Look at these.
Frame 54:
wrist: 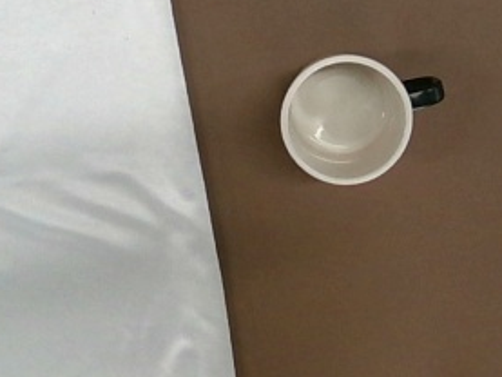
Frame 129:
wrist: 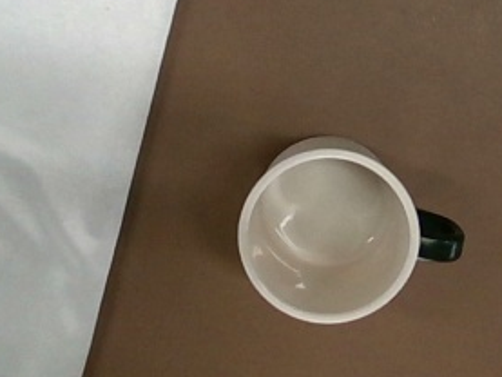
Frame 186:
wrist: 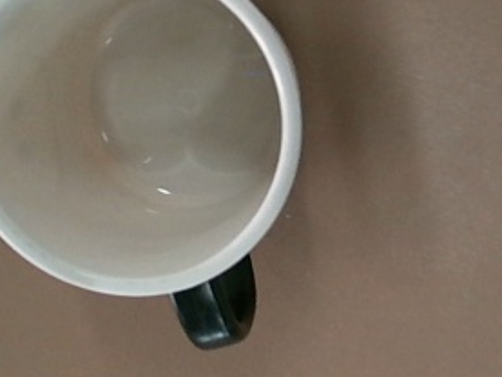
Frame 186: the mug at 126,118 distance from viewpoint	28.0 cm
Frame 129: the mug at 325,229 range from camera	44.7 cm
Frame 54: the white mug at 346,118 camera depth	57.7 cm
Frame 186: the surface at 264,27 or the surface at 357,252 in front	the surface at 264,27
